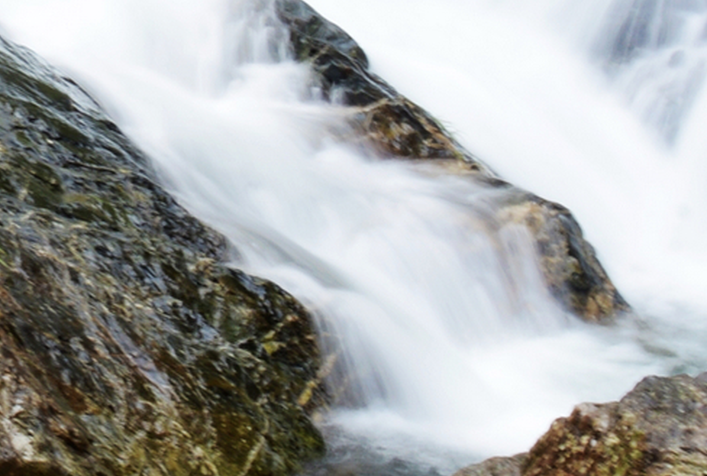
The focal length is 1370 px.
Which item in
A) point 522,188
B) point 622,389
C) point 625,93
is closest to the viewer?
point 622,389

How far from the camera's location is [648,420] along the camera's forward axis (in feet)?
13.6

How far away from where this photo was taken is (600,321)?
7216 millimetres

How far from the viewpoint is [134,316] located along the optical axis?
516 cm

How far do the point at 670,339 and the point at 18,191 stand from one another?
12.0 feet

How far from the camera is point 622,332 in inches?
286

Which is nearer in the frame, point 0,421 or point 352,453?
point 0,421

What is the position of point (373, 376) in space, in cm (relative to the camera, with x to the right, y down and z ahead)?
(8, 61, 603)

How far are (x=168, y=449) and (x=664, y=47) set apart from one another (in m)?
6.04

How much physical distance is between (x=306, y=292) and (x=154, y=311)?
3.19ft

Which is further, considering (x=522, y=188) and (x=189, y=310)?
(x=522, y=188)

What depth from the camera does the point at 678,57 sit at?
9.53 m

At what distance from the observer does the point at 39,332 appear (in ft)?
15.0

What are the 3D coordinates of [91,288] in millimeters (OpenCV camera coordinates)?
(-980, 190, 5093)

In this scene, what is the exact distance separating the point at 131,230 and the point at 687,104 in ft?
16.3

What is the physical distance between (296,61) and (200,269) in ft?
8.74

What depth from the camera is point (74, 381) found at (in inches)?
179

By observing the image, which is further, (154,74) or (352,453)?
(154,74)

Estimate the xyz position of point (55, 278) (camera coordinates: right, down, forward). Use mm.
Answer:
(-1084, 148, 4942)

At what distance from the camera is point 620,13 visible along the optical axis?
9835 millimetres

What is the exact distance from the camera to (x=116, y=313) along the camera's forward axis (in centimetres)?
509

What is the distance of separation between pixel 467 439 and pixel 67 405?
2.10 metres

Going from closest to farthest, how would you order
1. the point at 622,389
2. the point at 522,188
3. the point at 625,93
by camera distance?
the point at 622,389 → the point at 522,188 → the point at 625,93
